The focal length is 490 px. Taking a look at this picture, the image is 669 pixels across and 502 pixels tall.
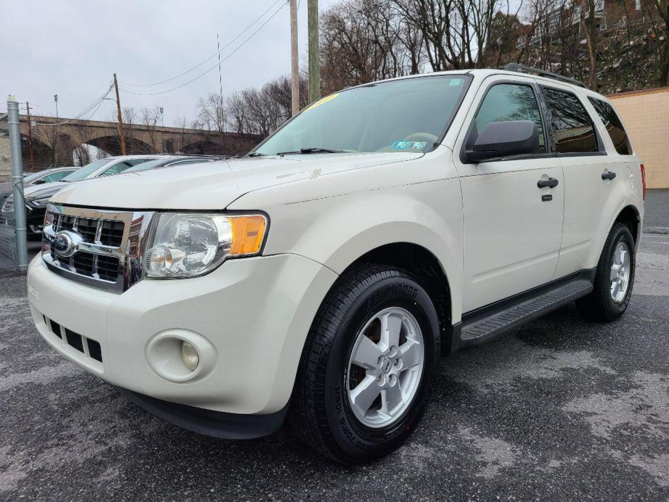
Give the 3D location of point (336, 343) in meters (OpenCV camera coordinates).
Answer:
(0.01, 0.34, 1.78)

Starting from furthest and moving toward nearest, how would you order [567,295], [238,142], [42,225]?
[238,142], [42,225], [567,295]

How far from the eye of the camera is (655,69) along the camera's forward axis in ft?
78.1

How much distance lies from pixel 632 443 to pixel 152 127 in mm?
54016

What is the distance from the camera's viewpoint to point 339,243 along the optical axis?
180 cm

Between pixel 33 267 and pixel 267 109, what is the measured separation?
5226 centimetres

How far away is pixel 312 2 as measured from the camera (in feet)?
38.0

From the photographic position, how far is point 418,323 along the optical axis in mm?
2160

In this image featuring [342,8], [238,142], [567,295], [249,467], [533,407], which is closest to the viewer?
[249,467]

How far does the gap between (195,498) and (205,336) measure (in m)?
0.70

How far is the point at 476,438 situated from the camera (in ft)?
7.39

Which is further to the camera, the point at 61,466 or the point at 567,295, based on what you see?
the point at 567,295

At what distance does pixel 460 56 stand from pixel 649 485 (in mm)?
28783

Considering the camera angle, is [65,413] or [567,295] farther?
[567,295]

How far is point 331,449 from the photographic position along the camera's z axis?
6.11 ft

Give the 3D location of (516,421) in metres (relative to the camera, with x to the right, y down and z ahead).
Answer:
(0.89, 0.84, 2.39)

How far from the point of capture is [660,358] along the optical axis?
323 cm

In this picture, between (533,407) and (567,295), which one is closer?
(533,407)

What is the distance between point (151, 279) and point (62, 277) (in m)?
0.66

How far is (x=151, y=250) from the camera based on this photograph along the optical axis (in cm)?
169

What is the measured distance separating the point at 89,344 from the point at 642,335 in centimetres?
374

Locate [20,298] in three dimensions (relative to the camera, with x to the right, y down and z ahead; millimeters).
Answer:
(-3168, 476, 4926)

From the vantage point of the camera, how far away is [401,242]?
2.11m
